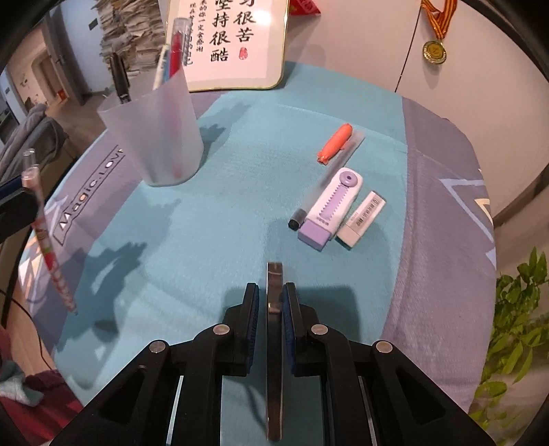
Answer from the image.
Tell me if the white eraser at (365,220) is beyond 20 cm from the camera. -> No.
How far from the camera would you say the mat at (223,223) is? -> 16.1 cm.
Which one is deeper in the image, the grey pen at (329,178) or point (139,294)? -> The grey pen at (329,178).
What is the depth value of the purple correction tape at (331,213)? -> 14.9 cm.
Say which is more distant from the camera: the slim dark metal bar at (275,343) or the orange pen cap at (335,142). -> The orange pen cap.
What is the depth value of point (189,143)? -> 15.9 cm.
